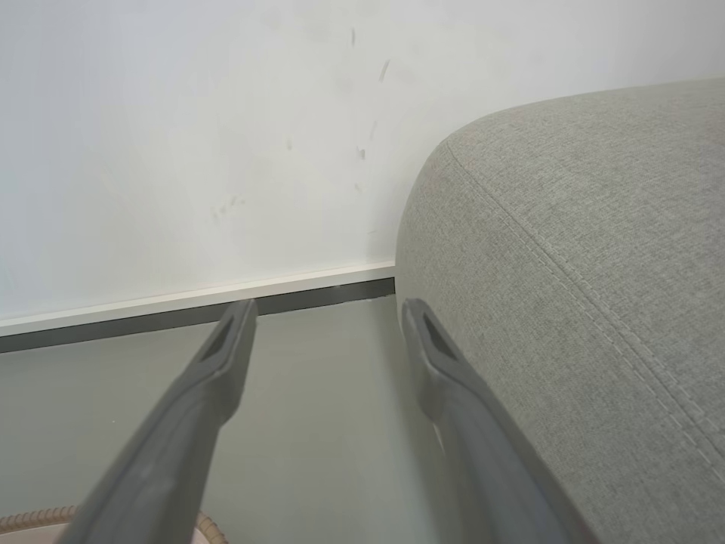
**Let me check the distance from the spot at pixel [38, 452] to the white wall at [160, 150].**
44.8 cm.

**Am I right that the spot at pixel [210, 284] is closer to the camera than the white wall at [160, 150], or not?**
No.

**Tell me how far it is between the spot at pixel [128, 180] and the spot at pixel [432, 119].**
38.9 cm.

